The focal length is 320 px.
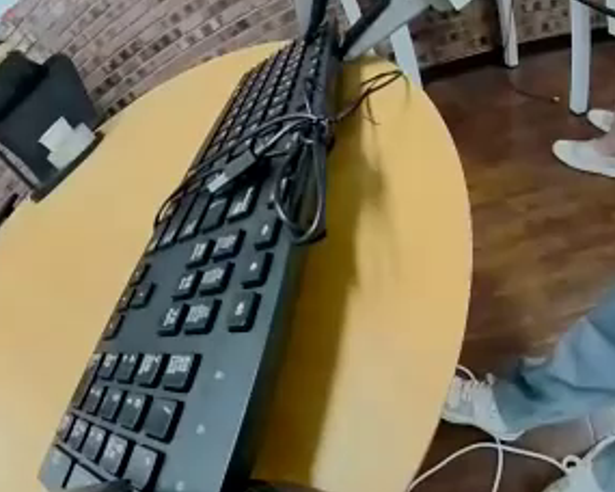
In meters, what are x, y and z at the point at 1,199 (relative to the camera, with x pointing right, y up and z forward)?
(-2.036, 0.461, 1.636)

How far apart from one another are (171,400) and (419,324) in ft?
0.328

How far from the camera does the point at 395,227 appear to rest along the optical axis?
170 millimetres

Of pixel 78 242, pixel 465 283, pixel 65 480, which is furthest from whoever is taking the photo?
pixel 78 242

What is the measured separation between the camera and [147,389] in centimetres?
10.2

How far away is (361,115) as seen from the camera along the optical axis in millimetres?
251

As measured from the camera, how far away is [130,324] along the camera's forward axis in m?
0.124

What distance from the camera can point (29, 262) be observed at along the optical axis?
35.5 centimetres

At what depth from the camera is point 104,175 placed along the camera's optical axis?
0.423m

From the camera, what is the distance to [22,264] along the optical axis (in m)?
0.360

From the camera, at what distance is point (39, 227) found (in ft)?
1.406

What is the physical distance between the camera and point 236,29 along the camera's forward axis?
56.54 inches

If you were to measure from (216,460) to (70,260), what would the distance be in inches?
12.50

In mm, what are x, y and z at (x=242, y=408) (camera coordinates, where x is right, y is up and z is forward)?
(-18, -50, 92)

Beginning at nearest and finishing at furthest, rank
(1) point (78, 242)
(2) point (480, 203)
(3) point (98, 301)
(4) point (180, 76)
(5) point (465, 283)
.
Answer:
(5) point (465, 283) < (3) point (98, 301) < (1) point (78, 242) < (4) point (180, 76) < (2) point (480, 203)

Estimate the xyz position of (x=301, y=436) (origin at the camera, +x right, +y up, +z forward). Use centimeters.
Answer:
(0.1, -7.1, 11.2)

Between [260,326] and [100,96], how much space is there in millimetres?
1877

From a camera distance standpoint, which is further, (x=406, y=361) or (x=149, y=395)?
(x=406, y=361)

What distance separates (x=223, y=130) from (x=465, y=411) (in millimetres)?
784

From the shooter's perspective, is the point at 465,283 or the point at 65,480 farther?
the point at 465,283

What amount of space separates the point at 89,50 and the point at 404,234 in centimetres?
181.1

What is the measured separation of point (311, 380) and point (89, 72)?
1.870 meters

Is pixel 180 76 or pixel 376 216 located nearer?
pixel 376 216
